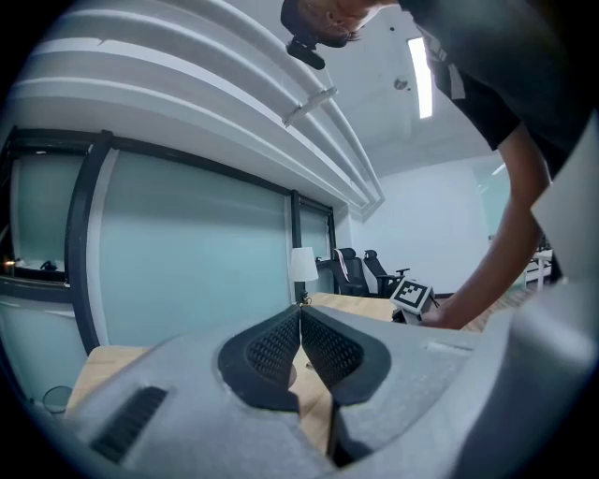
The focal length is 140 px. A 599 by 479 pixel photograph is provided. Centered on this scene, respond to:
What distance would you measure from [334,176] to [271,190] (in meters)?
0.800

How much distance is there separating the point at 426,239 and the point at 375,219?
3.383ft

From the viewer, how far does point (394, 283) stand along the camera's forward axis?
1765 millimetres

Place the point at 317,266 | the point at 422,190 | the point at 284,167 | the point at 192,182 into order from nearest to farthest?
the point at 192,182, the point at 284,167, the point at 317,266, the point at 422,190

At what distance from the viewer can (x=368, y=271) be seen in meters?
2.499

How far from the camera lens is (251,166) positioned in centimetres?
102.5

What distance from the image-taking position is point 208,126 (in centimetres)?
59.7

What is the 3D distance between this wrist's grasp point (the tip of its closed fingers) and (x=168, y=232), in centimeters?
101.6

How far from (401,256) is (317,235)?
5.611ft

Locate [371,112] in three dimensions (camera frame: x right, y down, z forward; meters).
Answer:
(1.216, -2.142, 1.799)

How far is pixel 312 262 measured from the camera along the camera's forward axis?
29.22 inches

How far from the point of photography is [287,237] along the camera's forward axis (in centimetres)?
150.9

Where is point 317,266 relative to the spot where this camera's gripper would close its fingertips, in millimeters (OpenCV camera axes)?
(226, 330, 1729)

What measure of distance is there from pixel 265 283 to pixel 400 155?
3.349 meters

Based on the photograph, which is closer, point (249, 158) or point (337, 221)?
point (249, 158)

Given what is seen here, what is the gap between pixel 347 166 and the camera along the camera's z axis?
4.764ft

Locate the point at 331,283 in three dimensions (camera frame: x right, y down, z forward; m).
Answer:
(0.500, 0.739, 2.140)

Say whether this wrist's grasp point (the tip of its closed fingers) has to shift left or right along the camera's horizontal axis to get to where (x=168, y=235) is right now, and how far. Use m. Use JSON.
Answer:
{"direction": "left", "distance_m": 0.824}

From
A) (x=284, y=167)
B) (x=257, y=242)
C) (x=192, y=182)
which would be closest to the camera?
(x=192, y=182)

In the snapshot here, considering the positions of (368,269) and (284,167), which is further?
(368,269)

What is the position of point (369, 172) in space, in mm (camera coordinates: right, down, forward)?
(858, -806, 1565)

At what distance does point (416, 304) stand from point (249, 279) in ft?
3.740

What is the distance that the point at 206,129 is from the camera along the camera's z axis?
0.591 meters

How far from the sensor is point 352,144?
1089mm

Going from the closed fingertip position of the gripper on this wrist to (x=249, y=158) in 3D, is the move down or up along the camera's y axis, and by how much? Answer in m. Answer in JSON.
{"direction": "up", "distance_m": 0.634}

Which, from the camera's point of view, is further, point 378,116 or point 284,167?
point 378,116

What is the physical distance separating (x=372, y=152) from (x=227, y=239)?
10.906 feet
